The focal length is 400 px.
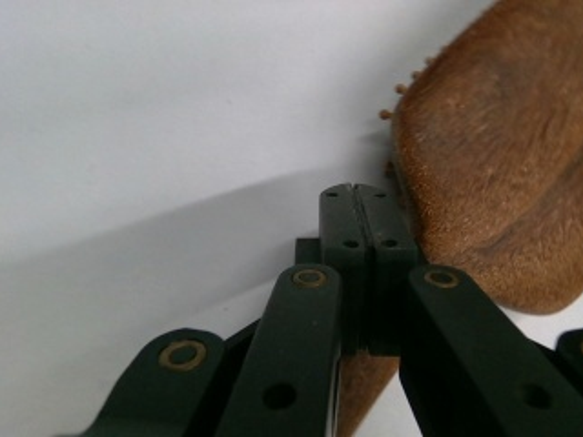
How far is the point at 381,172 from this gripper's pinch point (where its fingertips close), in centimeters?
3.1

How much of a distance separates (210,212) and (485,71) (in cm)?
8.4

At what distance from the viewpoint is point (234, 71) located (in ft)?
0.39

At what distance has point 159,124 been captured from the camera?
0.11 m

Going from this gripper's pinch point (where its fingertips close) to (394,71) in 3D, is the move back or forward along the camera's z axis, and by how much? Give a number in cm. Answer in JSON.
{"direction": "forward", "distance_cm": 2.5}

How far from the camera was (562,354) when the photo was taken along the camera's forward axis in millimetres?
55

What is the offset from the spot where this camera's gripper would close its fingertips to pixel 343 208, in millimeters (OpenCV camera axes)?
(-7, -10, -17)

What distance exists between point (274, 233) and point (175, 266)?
0.03 meters

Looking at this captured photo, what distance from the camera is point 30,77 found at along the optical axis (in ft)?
0.34

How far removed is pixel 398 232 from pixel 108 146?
76 millimetres

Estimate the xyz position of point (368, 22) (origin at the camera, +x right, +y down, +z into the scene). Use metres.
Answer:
(0.027, -0.069, 0.136)

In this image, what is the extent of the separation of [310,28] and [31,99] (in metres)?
0.08

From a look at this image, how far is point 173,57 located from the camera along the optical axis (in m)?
0.11

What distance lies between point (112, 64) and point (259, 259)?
65 mm

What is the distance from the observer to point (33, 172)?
10.0cm

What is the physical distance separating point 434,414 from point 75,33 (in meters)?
0.12

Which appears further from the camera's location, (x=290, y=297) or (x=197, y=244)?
(x=197, y=244)

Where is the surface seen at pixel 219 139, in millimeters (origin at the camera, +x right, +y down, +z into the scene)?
(-20, -23, 115)

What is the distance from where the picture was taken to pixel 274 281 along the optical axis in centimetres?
11.5

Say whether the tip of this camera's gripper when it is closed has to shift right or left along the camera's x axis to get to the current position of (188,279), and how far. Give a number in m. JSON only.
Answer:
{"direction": "left", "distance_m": 0.047}

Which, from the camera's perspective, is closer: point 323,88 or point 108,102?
point 108,102

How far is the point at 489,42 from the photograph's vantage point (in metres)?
0.10

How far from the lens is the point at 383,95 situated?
0.441 feet

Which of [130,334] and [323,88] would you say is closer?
[130,334]

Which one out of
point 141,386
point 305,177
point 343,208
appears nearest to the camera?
point 141,386

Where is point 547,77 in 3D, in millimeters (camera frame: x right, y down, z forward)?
(71, -39, 103)

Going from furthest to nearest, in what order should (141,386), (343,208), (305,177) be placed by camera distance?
(305,177) > (343,208) > (141,386)
